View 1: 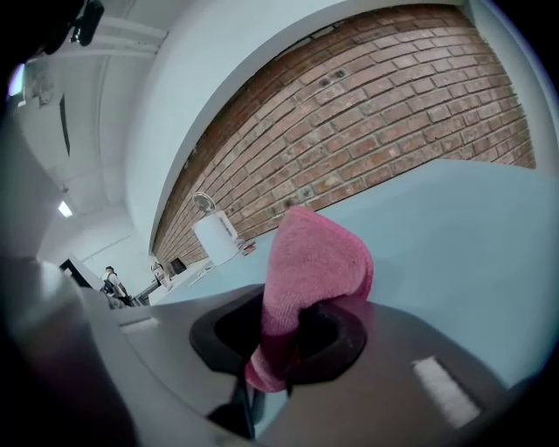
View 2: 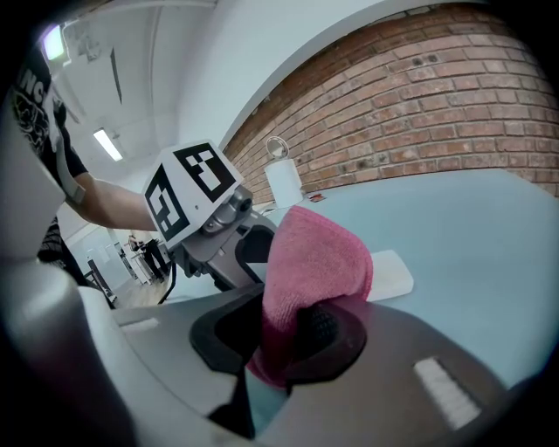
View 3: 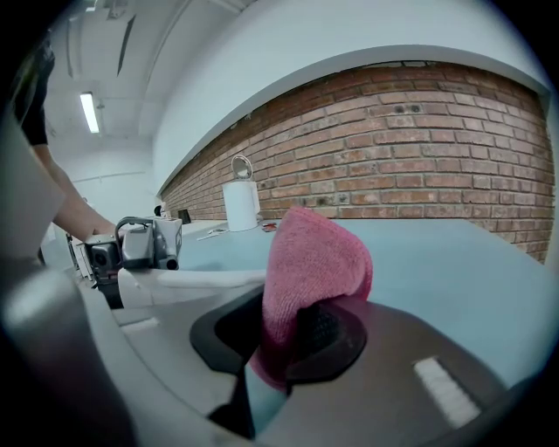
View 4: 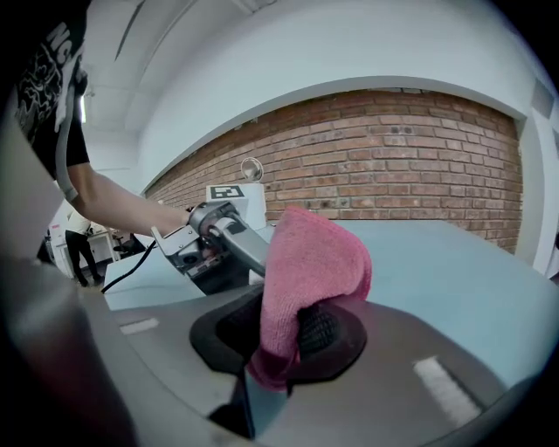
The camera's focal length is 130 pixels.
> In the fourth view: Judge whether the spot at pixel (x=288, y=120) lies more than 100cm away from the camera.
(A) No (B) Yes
(A) No
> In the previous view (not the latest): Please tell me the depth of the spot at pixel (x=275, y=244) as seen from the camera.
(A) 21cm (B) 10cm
(B) 10cm
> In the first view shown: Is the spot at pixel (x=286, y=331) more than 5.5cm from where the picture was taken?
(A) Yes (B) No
(A) Yes
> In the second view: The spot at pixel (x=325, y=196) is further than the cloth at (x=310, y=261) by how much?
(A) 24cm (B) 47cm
(B) 47cm
